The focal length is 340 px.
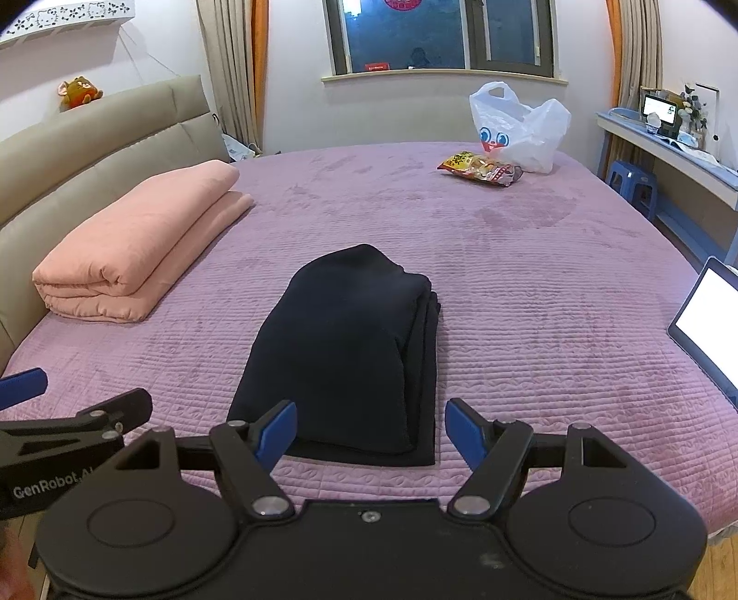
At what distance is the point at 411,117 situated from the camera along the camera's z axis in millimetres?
1945

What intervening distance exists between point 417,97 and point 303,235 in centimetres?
168.6

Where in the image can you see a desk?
(668,153)

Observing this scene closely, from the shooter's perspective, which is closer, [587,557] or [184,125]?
[587,557]

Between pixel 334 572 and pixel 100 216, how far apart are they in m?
1.11

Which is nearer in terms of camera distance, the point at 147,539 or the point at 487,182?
the point at 147,539

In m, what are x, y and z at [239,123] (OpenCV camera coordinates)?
(-0.937, -1.378, 1.960)

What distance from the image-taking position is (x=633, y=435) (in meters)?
0.33

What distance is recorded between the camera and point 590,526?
0.04 m

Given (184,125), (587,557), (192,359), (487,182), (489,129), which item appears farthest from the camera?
(184,125)

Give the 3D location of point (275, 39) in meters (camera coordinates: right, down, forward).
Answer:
(-0.659, -1.897, 1.638)

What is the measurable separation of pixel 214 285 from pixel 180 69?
5.780 ft

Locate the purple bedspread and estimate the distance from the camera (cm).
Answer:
(530, 300), 54.9 cm

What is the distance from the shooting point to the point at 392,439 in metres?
0.36

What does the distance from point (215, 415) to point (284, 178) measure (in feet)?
3.51

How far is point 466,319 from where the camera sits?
53.3cm

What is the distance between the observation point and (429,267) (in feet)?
2.15

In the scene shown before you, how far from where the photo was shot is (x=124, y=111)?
0.96 meters

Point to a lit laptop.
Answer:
[705,323]

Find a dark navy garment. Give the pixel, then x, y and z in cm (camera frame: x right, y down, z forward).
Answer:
(355, 345), at (-2.2, 2.7, 40.6)

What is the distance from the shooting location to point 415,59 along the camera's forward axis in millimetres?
1758
